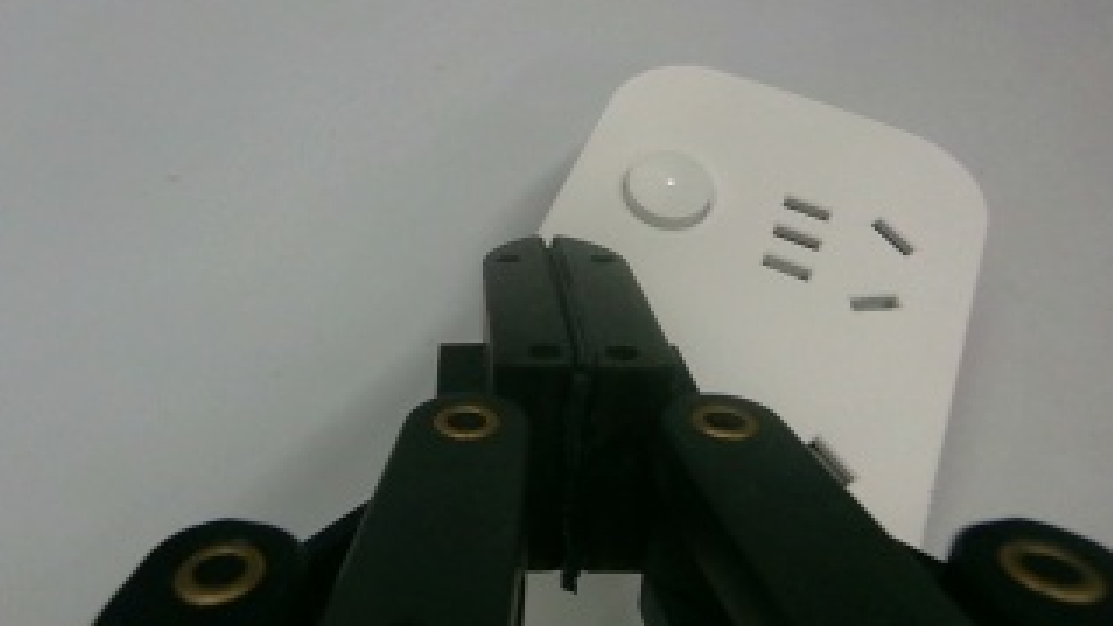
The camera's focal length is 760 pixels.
Question: Jaw opening for the round white button?
Answer: about 0.014 m

Question: Range to the round white button?
Answer: about 0.129 m

